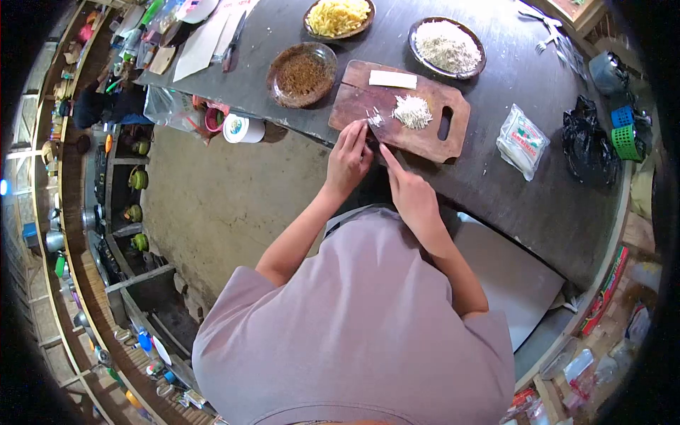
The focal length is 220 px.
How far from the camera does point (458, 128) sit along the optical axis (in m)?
0.39

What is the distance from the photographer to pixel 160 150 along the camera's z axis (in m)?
1.96

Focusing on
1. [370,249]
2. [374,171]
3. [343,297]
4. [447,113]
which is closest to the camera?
[343,297]

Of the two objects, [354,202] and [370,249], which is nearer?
[370,249]

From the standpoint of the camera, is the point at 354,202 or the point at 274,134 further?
the point at 274,134

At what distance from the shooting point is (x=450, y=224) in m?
0.55

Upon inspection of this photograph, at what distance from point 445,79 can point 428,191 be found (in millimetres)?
265

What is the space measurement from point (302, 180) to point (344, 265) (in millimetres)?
1240

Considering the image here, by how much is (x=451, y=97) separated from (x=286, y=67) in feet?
1.34

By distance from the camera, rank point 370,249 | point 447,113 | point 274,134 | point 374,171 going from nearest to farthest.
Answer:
1. point 370,249
2. point 447,113
3. point 374,171
4. point 274,134

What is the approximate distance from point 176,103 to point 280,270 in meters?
1.57

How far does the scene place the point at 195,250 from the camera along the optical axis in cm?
193.9

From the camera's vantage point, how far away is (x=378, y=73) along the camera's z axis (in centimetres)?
41.3

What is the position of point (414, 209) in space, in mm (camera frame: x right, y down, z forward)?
(136, 9, 367)

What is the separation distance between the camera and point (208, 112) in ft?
4.49

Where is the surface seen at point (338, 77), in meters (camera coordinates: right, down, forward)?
(0.002, -0.292, 0.441)

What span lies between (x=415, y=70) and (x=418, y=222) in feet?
1.11

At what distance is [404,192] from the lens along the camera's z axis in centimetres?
37.7

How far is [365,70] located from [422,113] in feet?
0.53

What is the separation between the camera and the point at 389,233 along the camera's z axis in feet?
1.30

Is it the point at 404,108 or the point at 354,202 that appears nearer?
the point at 404,108

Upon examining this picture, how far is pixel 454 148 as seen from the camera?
15.66 inches

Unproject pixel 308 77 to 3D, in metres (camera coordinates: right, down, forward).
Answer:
(-0.071, -0.309, 0.463)
